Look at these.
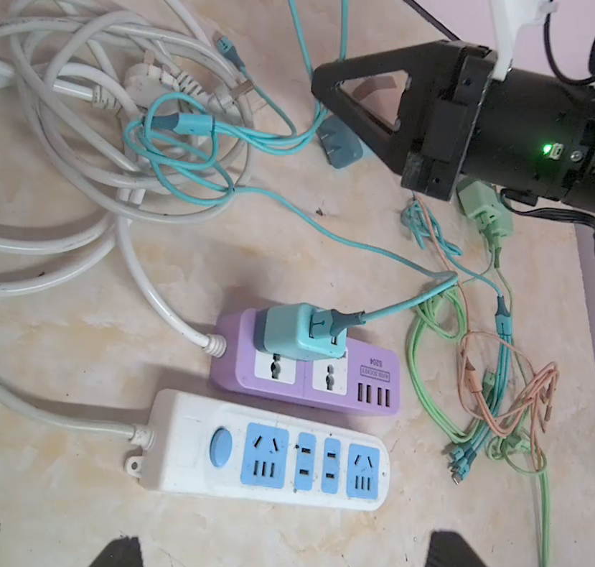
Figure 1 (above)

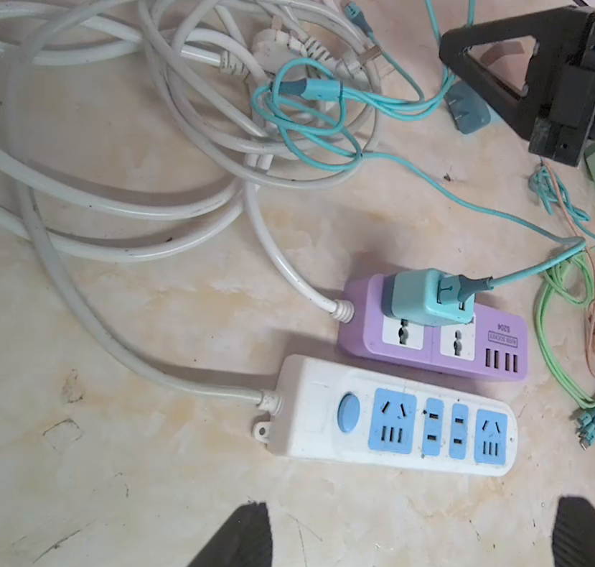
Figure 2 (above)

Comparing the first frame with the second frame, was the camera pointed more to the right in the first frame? yes
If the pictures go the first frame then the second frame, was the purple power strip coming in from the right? no
